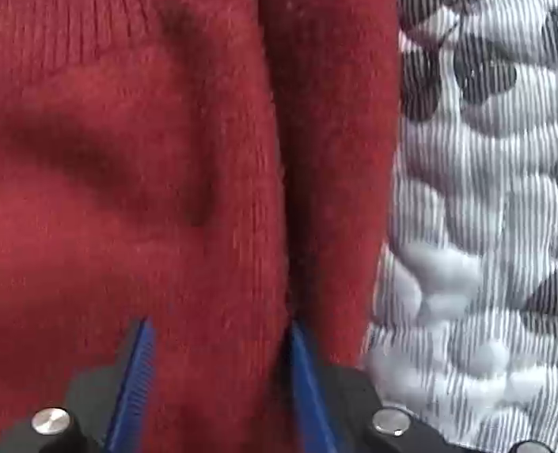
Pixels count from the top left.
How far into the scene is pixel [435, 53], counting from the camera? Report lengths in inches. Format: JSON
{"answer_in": 5}
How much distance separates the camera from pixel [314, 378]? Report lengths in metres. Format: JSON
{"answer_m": 0.10}
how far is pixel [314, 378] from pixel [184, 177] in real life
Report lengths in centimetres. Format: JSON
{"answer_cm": 7}
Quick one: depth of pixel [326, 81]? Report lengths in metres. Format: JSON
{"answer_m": 0.12}
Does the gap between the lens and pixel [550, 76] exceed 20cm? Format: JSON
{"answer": false}
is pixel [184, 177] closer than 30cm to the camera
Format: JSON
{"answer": true}
